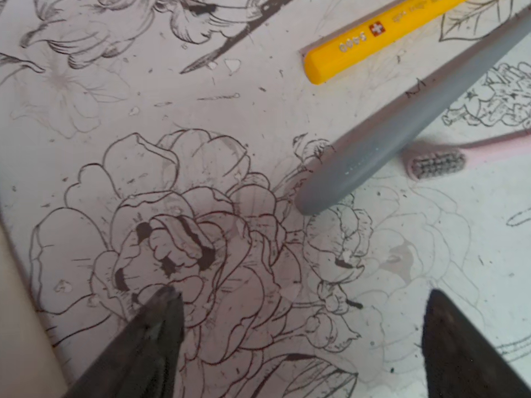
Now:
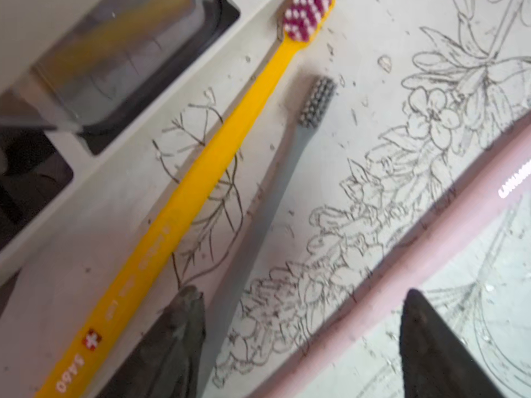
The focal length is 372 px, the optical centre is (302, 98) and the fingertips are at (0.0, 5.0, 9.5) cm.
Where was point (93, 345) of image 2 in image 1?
[376, 32]
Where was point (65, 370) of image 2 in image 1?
[351, 38]
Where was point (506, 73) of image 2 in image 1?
out of view
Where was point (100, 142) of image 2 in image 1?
out of view
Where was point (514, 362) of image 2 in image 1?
out of view
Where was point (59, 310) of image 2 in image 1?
[342, 11]
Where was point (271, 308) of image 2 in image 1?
[510, 89]
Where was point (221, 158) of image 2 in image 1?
out of view
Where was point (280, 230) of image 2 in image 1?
out of view
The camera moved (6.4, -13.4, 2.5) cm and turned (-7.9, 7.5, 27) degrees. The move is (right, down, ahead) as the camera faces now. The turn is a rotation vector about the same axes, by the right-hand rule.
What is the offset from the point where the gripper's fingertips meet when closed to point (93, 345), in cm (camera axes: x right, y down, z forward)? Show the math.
In image 1: (376, 32)
Lens distortion: small
With the camera's turn undone = (376, 32) rotated by (7.9, -7.5, -27) degrees = (279, -36)
Disparity in y = -36 − 345 = -381 px
Pixels from centre = -36 − 98 = -134 px
Depth = (focal length × move down − pixels from centre × move ahead) / disparity = (372 × (-13.4) − (-134) × 2.5) / (-381) = (-4984.8 − (-335)) / (-381) = -4649.8 / (-381) = 12.2 cm
Right of the camera ≈ -6.9 cm
Down from the camera ≈ 7.6 cm
Offset = (right, down, depth) − fingertips = (-6.9, 7.6, 12.2) − (0.0, 5.0, 9.5) = (-6.9, 2.6, 2.7) cm
Would the fingertips close on that exact spot? no
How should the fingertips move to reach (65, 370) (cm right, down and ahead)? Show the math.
In image 1: (351, 38)
Lens distortion: small
With the camera's turn undone = (351, 38) rotated by (7.9, -7.5, -27) degrees = (259, -19)
Disparity in y = -19 − 370 = -389 px
Pixels from centre = -19 − 98 = -117 px
Depth = (focal length × move down − pixels from centre × move ahead) / disparity = (372 × (-13.4) − (-117) × 2.5) / (-389) = (-4984.8 − (-292.5)) / (-389) = -4692.3 / (-389) = 12.1 cm
Right of the camera ≈ -7.7 cm
Down from the camera ≈ 8.3 cm
Offset = (right, down, depth) − fingertips = (-7.7, 8.3, 12.1) − (0.0, 5.0, 9.5) = (-7.7, 3.3, 2.6) cm
Would the fingertips close on that exact spot? no
